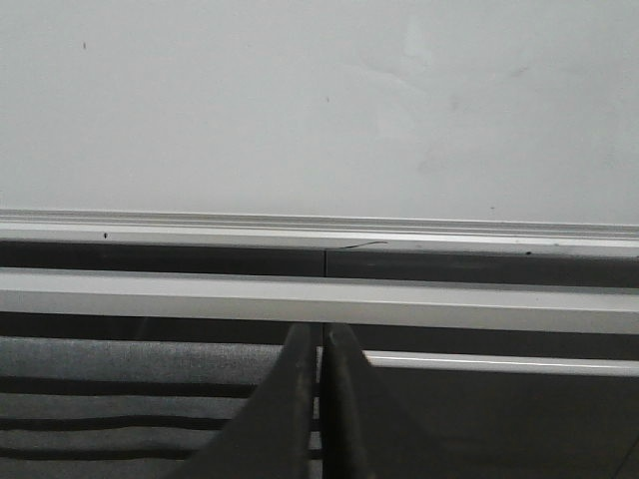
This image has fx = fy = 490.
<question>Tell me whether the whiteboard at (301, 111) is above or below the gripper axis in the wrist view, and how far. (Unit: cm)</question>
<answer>In the tool frame, the up-or-down offset from the tool line to the whiteboard at (301, 111) is 4.2 cm up.</answer>
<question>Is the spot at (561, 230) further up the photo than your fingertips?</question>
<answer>Yes.</answer>
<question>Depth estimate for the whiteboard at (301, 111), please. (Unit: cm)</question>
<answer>The range from the camera to the whiteboard at (301, 111) is 20.9 cm.</answer>
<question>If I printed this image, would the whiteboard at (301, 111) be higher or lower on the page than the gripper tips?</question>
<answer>The whiteboard at (301, 111) is higher in the image.</answer>
